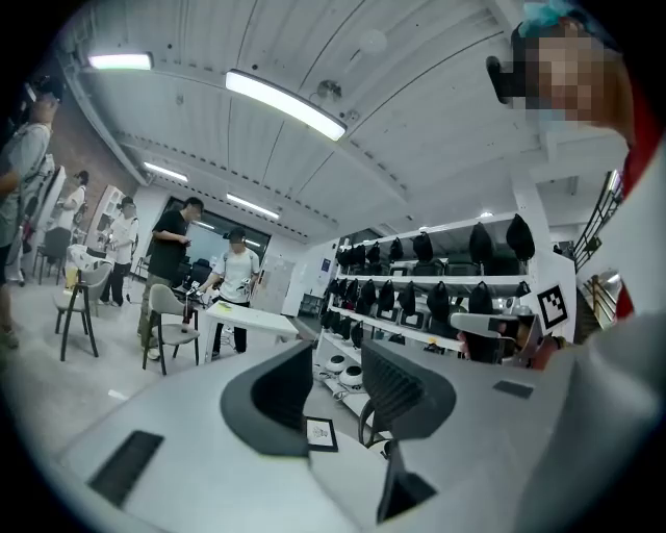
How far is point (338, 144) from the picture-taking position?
149.4 centimetres

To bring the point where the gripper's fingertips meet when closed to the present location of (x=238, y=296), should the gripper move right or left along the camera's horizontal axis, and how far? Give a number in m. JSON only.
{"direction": "left", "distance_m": 1.200}

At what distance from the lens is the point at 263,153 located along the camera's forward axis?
197.6 cm

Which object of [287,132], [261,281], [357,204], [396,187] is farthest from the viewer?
[261,281]

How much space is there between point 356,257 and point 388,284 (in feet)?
1.976

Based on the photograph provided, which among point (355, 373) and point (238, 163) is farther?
point (238, 163)

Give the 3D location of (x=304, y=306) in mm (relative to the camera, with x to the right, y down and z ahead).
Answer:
(-1055, 1361, 4955)

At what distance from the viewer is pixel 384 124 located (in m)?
1.273

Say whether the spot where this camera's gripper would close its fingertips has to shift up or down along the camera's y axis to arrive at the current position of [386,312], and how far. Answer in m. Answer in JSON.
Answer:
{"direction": "down", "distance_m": 0.447}

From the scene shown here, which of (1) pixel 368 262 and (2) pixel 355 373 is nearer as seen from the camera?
(2) pixel 355 373

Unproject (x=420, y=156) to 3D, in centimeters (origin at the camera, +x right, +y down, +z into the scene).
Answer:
(99.9, -128.9, 152.2)

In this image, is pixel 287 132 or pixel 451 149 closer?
pixel 451 149

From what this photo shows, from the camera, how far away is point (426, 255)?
1129mm

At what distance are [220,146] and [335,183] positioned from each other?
204.1 cm

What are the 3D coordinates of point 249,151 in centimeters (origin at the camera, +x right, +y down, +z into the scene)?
(-135.7, -176.0, 193.9)

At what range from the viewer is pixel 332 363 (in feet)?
5.722

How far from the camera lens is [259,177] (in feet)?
8.437

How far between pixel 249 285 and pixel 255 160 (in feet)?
6.617

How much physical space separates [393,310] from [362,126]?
1.990 m

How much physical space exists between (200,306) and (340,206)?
398.2 centimetres

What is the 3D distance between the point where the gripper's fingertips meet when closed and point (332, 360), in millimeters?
2058

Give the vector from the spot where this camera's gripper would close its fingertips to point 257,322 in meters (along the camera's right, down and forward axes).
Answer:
(-0.714, 0.459, 1.158)

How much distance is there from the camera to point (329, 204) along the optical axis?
10.102 ft

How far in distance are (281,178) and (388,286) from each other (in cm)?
255.0

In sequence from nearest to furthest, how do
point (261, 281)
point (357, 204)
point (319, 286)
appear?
point (357, 204) → point (261, 281) → point (319, 286)

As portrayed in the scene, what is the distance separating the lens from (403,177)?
6.304 ft

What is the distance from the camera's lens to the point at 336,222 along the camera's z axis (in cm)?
376.0
